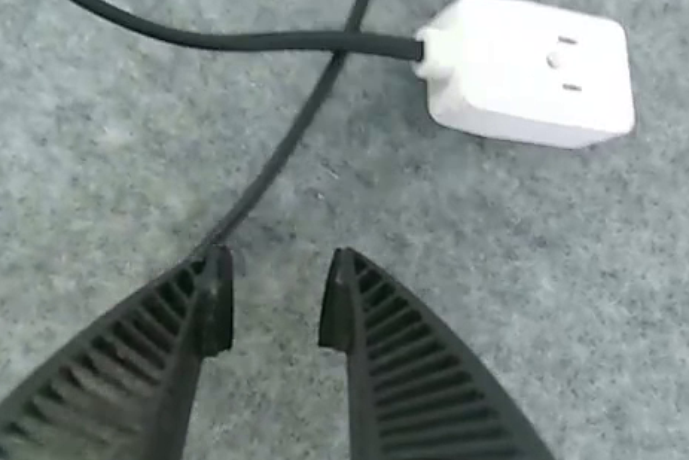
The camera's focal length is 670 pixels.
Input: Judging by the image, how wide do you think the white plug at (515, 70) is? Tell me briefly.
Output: Width-wise, the white plug at (515, 70) comes in at 3.3 cm.
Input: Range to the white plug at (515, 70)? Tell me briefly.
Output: In this image, the depth of the white plug at (515, 70) is roughly 15.6 cm.
